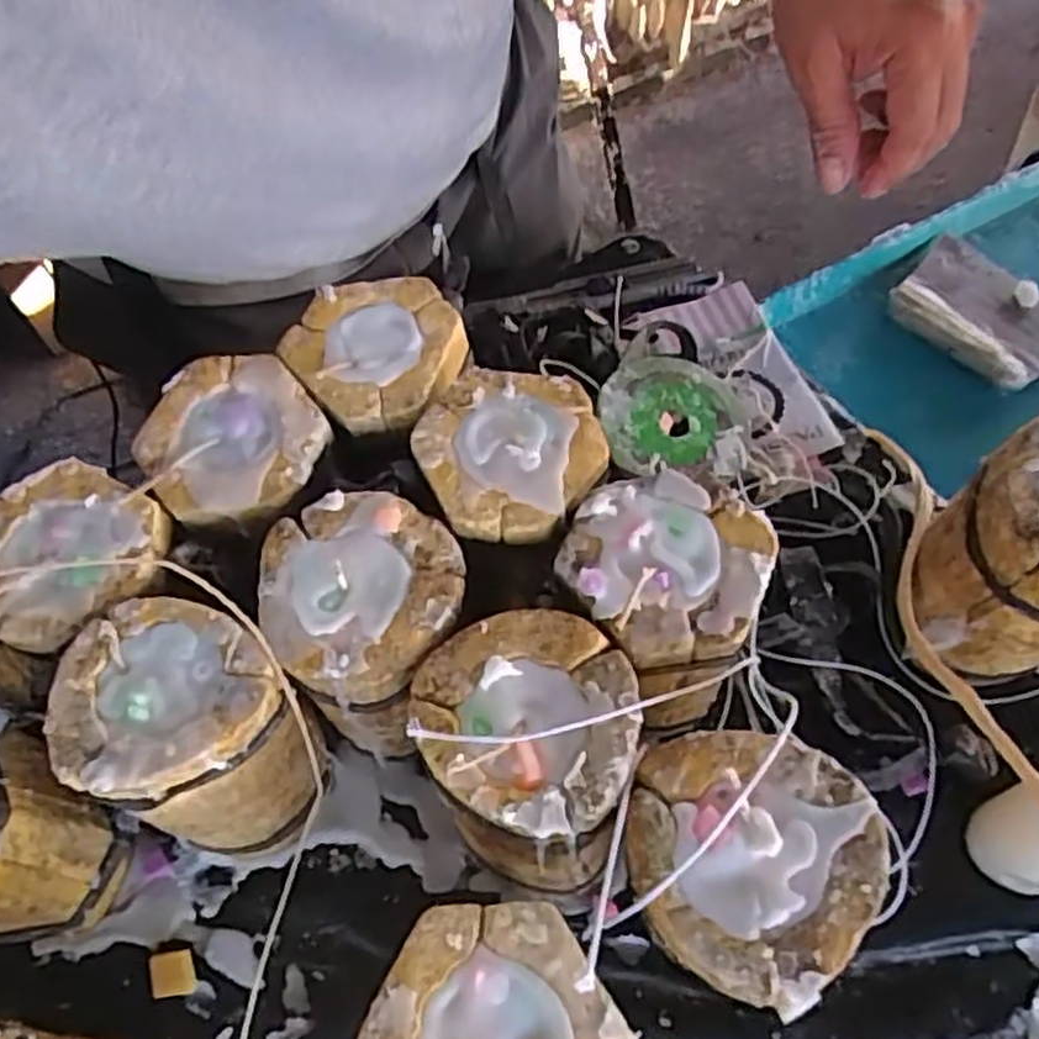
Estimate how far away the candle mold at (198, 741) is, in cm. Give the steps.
Endpoints: (43, 725), (316, 725)
Actual size: about 13.2 cm
Apparent size = 316 - 43 = 273 px
Focal length: about 870 px
Distance from the camera = focal length * actual size / apparent size = 870 * 13.2 / 273 = 42.1 cm
